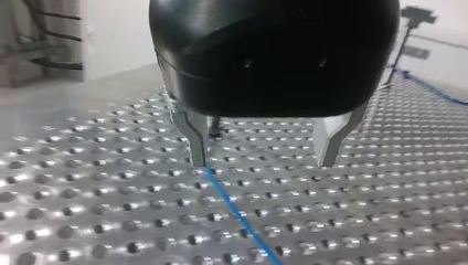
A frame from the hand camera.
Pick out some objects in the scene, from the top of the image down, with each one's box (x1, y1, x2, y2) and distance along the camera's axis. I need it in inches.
blue cable: [394, 68, 468, 106], 21.5 in
blue cable: [203, 167, 281, 265], 7.6 in

